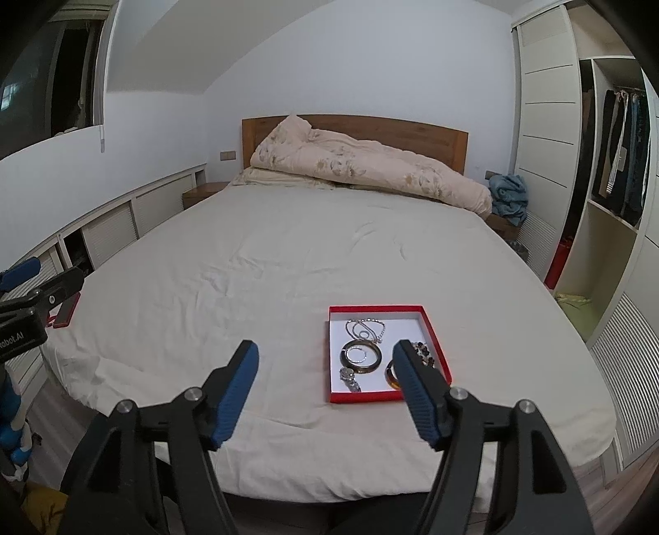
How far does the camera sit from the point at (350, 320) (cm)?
52.4 cm.
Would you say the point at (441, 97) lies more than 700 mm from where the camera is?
Yes.
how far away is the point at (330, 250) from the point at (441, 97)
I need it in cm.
160.2 cm.
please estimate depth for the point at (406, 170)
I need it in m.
1.358 m.
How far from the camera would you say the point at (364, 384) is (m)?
0.394 m.
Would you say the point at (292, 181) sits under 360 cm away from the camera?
Yes.
